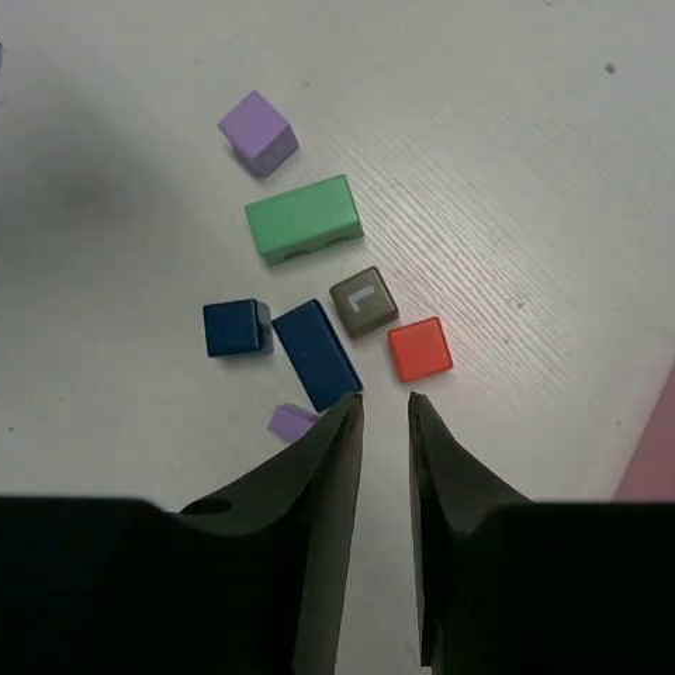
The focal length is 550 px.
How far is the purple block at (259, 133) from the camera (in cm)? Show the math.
Actual size ≈ 3.3 cm
Endpoints: (238, 155), (280, 113)
Size in the image = √((280 − 238)² + (155 − 113)²) = 59 px
Depth = focal length × actual size ÷ size in the image = 550 × 3.3 ÷ 59 = 30.8 cm
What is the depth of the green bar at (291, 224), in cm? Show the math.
Actual size ≈ 5.9 cm
Endpoints: (253, 237), (354, 204)
Size in the image = √((354 − 253)² + (237 − 204)²) = 106 px
Depth = focal length × actual size ÷ size in the image = 550 × 5.9 ÷ 106 = 30.6 cm
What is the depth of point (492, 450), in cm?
32.7
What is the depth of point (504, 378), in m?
0.328
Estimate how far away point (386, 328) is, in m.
0.329
